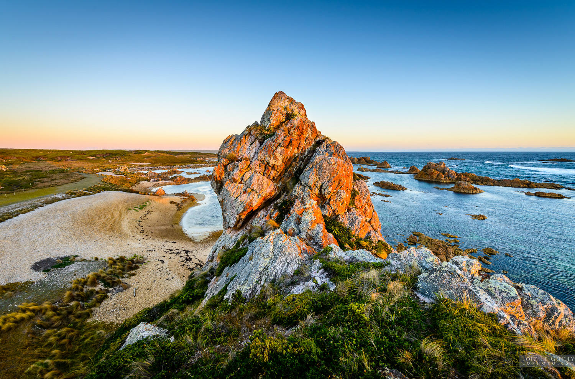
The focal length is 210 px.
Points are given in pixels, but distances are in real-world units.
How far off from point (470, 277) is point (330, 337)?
551cm

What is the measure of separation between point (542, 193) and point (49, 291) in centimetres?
8203

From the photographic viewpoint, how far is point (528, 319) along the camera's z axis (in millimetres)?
5750

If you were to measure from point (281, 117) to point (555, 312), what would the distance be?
1930 cm

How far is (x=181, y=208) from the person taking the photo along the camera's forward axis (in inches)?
1661

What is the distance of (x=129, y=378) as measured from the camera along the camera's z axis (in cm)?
525

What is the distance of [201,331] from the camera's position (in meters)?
6.60

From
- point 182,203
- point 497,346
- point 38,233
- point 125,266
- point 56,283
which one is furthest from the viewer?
point 182,203

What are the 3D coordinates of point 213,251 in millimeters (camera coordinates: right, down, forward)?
(-6706, 5591, 18656)

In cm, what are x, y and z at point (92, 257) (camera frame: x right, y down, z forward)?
(-2067, 719, 2181)

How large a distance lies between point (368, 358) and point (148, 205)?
4893cm

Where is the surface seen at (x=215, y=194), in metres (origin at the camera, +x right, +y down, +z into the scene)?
(-19.78, 1.31, 56.19)

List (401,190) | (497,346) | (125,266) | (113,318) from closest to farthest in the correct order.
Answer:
(497,346)
(113,318)
(125,266)
(401,190)

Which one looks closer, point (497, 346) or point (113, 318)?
point (497, 346)

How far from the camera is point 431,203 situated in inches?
1715

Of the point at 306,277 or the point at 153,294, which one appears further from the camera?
the point at 153,294

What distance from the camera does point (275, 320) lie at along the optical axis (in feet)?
21.5

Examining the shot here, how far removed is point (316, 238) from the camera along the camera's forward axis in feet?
42.9

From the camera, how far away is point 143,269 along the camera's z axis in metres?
20.8

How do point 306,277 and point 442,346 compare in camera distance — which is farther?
point 306,277

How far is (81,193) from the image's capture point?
44.1 metres

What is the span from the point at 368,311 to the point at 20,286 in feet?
87.5

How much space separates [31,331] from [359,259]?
2015 centimetres
